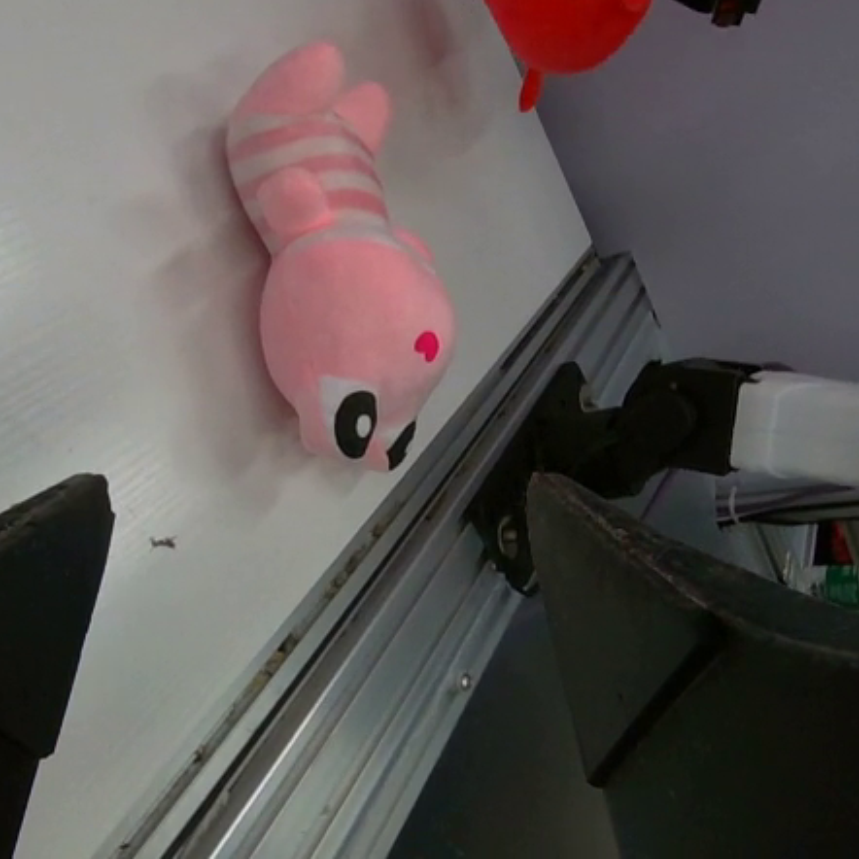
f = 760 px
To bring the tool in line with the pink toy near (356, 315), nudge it right.
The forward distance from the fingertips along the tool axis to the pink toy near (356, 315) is 15 centimeters.
